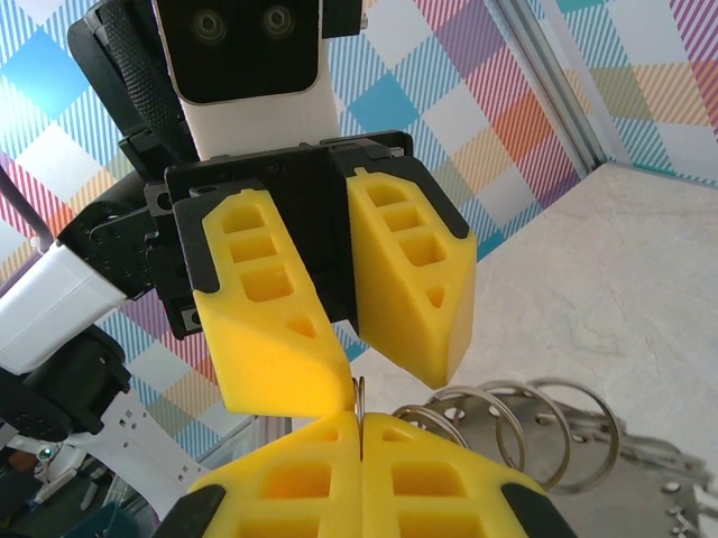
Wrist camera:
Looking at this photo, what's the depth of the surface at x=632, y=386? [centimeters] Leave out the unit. 44.1
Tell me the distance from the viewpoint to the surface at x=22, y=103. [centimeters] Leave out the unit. 63.2
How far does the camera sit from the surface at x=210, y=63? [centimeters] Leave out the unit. 12.9
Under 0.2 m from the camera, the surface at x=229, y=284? Yes.
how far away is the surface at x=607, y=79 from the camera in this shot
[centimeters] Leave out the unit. 62.1
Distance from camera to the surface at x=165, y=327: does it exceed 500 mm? Yes.
